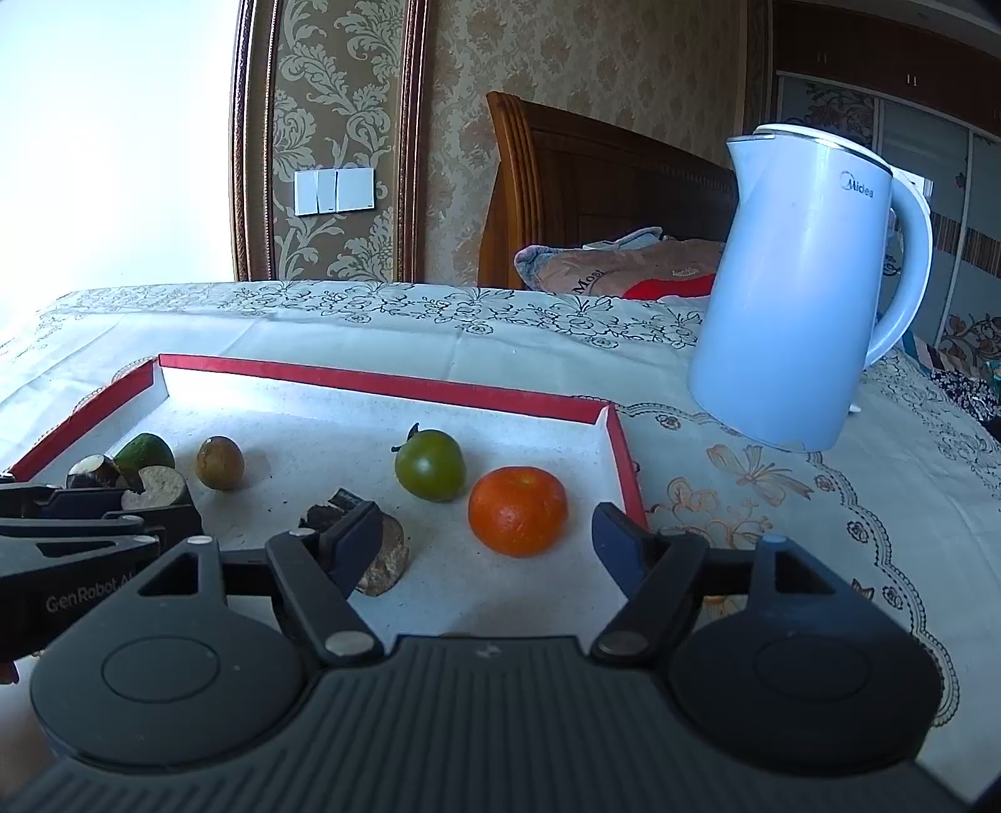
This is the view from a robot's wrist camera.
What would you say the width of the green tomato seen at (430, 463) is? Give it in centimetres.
3.5cm

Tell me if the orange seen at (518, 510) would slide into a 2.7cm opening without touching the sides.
No

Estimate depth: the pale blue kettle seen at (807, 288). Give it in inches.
10.2in

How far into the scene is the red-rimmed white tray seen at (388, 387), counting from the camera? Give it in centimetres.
27.2cm

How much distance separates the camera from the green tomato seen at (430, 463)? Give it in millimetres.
214mm

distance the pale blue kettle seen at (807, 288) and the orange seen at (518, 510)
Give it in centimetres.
25.1cm

